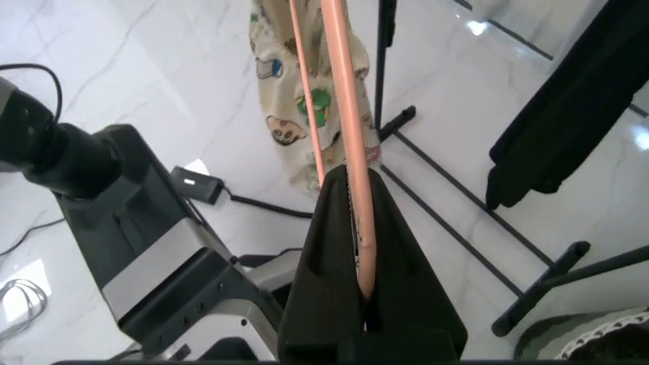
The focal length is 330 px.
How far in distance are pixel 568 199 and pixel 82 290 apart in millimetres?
1692

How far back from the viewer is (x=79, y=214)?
17.73 inches

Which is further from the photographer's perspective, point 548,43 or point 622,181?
point 548,43

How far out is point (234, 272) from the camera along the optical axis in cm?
41.5

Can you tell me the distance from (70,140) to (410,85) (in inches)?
49.22

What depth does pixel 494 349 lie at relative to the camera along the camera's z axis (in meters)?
0.937

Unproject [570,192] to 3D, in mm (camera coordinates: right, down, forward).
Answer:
(842, 27, 1105)

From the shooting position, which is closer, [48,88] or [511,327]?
[511,327]

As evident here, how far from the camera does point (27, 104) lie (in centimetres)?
34.8

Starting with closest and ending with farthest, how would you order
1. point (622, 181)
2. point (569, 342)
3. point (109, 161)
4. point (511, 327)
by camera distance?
1. point (109, 161)
2. point (569, 342)
3. point (511, 327)
4. point (622, 181)

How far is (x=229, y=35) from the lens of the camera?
5.318 feet

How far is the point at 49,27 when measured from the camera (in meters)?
1.797

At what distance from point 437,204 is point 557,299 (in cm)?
44.3

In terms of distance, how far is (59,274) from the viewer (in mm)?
1163

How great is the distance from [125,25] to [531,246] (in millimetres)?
2130

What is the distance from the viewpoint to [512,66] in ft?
4.464

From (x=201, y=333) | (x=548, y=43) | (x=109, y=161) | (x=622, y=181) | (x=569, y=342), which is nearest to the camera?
(x=201, y=333)

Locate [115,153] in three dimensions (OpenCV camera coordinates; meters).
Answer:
(-0.291, -0.043, 0.457)

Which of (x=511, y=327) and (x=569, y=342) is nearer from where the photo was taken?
(x=569, y=342)

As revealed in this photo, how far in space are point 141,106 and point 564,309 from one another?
177.0 cm

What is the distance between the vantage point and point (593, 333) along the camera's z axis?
55.8cm

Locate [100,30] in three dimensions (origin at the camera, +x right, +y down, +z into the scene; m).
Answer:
(-1.188, -0.822, 1.741)

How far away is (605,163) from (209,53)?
169.4 cm
